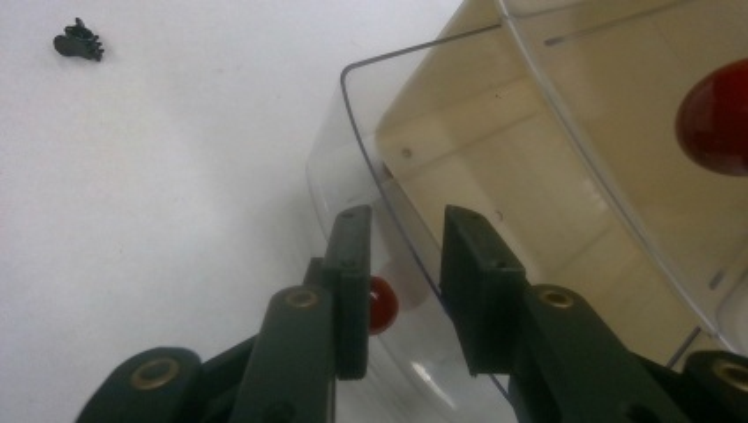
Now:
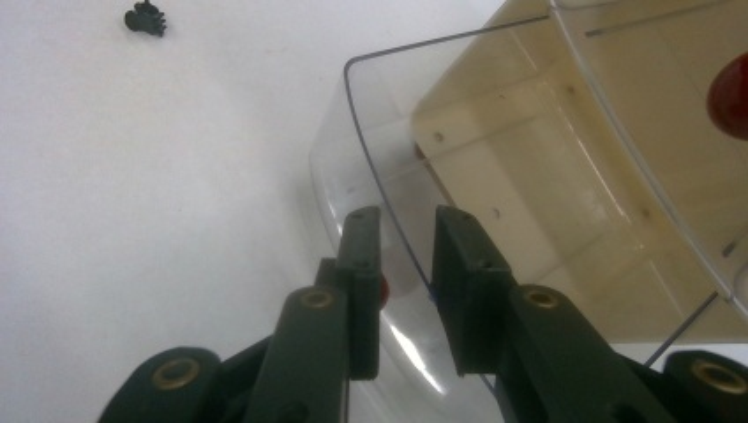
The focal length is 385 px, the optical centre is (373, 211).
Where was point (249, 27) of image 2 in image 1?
[199, 45]
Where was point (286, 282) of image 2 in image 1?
[243, 323]
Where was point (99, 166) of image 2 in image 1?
[26, 208]
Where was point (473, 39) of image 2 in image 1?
[429, 51]
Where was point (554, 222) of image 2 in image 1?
[536, 237]
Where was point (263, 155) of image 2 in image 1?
[216, 184]
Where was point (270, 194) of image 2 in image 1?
[224, 226]
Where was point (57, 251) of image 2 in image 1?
out of view
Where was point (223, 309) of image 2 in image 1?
hidden
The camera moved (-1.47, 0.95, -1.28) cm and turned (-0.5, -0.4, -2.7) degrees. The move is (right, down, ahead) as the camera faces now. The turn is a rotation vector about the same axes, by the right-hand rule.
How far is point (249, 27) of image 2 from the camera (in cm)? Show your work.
Same point in image 1: (199, 45)
Lens distortion: small
Without the rotation = (199, 45) rotated by (0.5, 0.4, 2.7) degrees = (210, 34)
Disparity in x = 210 − 249 = -39 px
Pixels from centre = 210 − 373 = -163 px
Depth = (focal length × move right − pixels from centre × move ahead) / disparity = (385 × (-1.47) − (-163) × (-1.28)) / (-39) = (-565.95 − 208.64) / (-39) = -774.59 / (-39) = 19.9 cm
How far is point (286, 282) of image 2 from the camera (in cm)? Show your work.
Same point in image 1: (243, 323)
Lens distortion: small
Without the rotation = (243, 323) rotated by (0.5, 0.4, 2.7) degrees = (241, 313)
Disparity in x = 241 − 286 = -45 px
Pixels from centre = 241 − 373 = -132 px
Depth = (focal length × move right − pixels from centre × move ahead) / disparity = (385 × (-1.47) − (-132) × (-1.28)) / (-45) = (-565.95 − 168.96) / (-45) = -734.91 / (-45) = 16.3 cm
